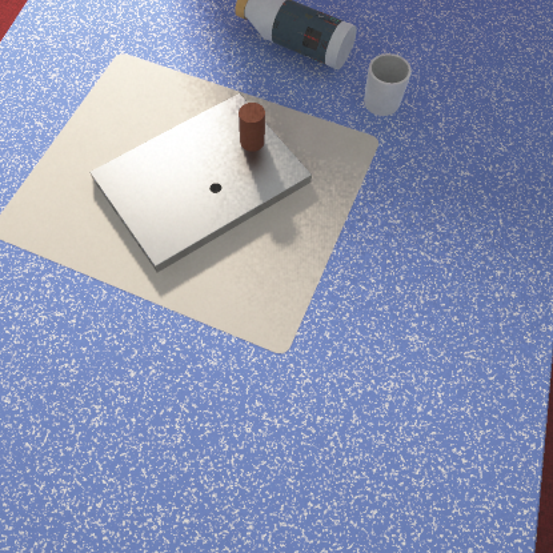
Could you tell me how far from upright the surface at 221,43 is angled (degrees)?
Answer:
90 deg.
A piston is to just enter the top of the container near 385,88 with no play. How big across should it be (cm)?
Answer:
4.3 cm.
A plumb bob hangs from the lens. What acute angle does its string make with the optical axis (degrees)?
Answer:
27 deg.
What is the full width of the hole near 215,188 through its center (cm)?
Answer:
1.4 cm.
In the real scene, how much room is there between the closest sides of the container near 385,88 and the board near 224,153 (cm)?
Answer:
12.1 cm.
